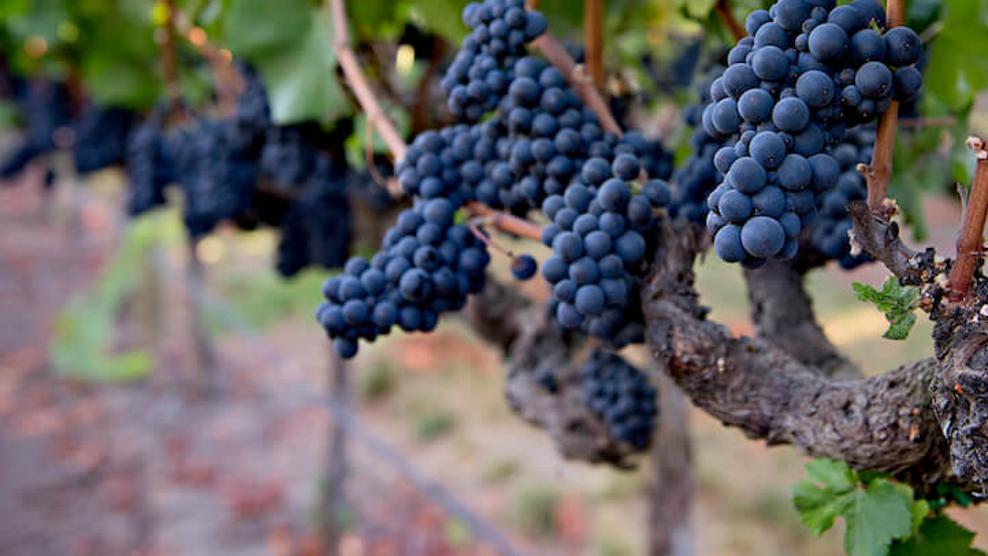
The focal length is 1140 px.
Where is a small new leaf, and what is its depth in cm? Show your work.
Pixel: (855, 507)
Edge pixels: (798, 482), (910, 534)
Apparent size = √((910 - 798)² + (534 - 482)²) = 123 px
Actual size ≈ 4.6 cm
Distance = focal length × actual size / apparent size = 1140 × 4.6 / 123 = 42.6 cm
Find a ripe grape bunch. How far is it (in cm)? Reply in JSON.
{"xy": [798, 112], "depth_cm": 33.2}
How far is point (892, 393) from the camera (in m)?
0.400
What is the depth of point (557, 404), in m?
0.649
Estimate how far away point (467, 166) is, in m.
0.493
